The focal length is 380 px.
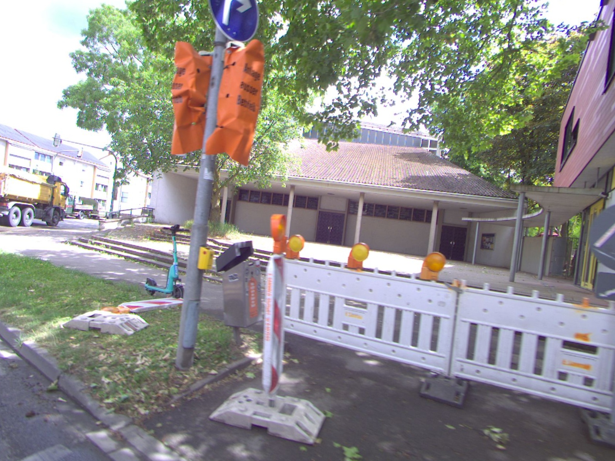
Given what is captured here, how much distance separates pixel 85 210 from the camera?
39.4m

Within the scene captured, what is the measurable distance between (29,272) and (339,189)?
1959 cm

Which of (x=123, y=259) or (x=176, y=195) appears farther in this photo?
(x=176, y=195)

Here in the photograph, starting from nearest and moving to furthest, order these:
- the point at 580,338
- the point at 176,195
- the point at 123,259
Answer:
the point at 580,338, the point at 123,259, the point at 176,195

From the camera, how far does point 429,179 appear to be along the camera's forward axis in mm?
27861

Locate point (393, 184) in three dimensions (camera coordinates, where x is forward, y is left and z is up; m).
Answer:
(25.21, -5.70, 2.96)

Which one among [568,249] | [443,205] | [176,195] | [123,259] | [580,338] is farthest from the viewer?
[176,195]

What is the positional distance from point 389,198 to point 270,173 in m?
9.00

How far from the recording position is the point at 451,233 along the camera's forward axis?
28012 millimetres

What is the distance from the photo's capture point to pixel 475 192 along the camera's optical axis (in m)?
24.1

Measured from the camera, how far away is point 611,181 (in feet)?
38.0

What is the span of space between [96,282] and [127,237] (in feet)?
32.1

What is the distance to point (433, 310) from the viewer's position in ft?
13.2

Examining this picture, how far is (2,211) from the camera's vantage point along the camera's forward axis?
19.5 m

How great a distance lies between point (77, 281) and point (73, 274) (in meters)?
0.88

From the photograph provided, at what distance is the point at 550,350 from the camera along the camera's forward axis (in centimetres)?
595

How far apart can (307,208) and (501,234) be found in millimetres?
14148

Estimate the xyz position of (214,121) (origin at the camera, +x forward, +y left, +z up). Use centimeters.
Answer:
(357, 86, 98)

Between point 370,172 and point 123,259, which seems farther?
point 370,172

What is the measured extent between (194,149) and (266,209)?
2759 cm

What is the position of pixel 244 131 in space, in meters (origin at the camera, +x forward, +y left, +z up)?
(3.21, 0.53, 0.80)

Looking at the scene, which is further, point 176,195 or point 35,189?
point 176,195

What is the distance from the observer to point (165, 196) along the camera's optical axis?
89.5 feet
